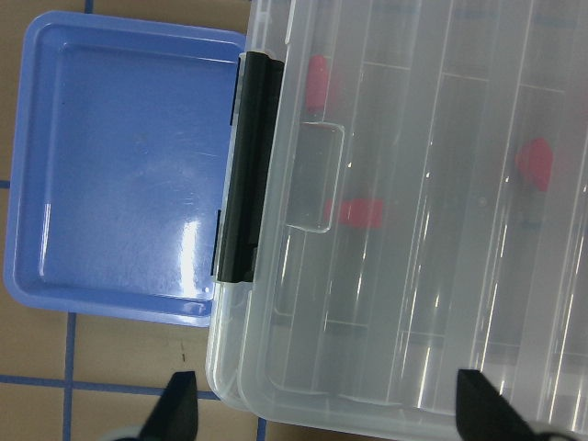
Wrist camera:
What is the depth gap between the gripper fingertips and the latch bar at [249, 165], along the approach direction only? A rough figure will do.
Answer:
18 centimetres
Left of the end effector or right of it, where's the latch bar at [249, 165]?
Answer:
left
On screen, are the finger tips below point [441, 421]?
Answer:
no
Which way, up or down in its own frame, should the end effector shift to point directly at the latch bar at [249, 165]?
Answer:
up
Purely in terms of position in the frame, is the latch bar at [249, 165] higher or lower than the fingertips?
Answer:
higher
